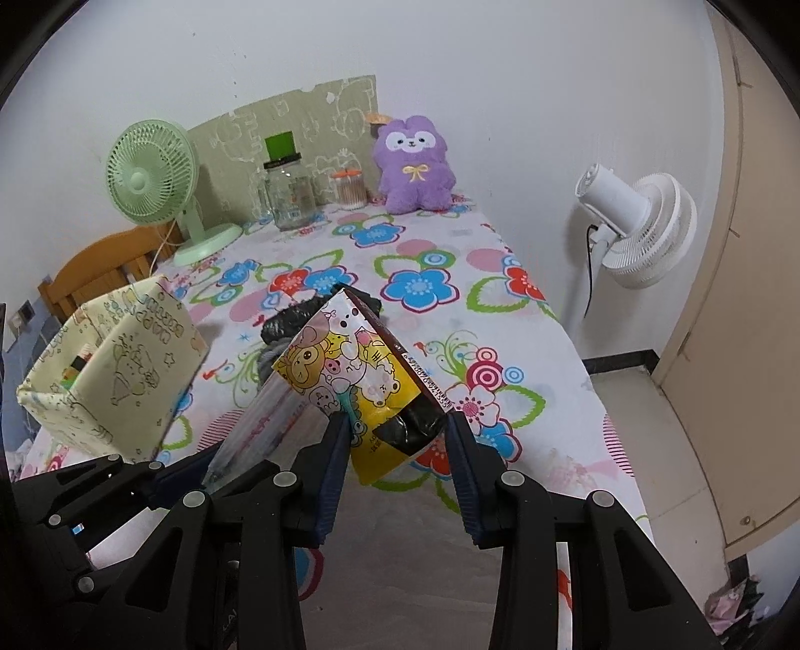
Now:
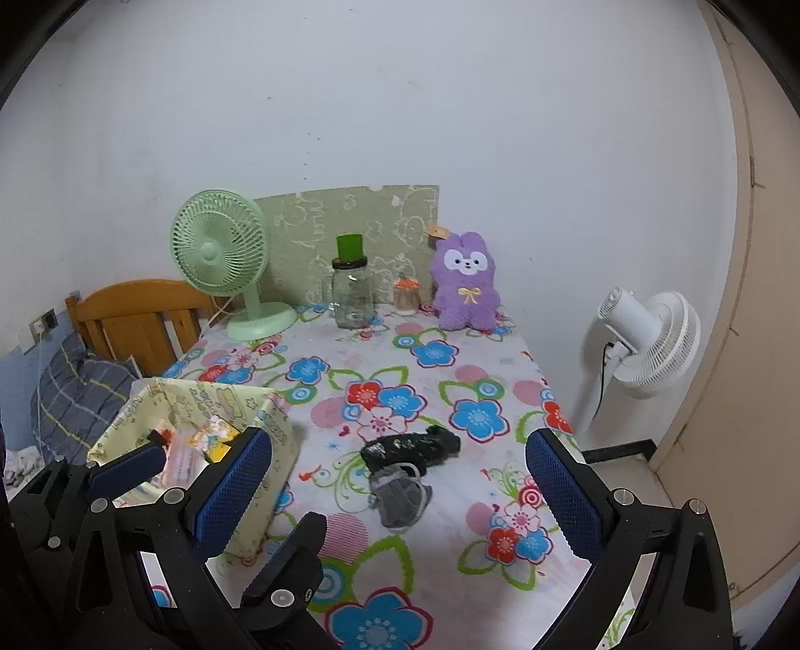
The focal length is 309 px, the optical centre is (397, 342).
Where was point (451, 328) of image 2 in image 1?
[400, 211]
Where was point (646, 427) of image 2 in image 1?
[645, 334]
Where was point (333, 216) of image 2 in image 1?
[267, 125]
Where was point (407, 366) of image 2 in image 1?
[343, 249]
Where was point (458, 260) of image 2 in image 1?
[400, 141]
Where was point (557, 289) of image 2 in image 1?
[526, 172]
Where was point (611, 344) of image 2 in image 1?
[595, 226]
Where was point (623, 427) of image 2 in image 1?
[621, 331]
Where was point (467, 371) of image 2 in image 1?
[411, 245]
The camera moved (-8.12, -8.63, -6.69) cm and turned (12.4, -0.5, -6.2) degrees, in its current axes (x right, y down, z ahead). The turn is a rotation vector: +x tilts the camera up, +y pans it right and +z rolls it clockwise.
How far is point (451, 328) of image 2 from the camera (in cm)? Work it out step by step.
Same point in image 1: (400, 211)
Lens distortion: too large to triangulate
Depth by eye ≈ 61.7 cm
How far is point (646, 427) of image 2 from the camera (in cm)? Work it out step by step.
Same point in image 1: (645, 334)
Lens distortion: too large to triangulate
Depth by eye ≈ 97.1 cm
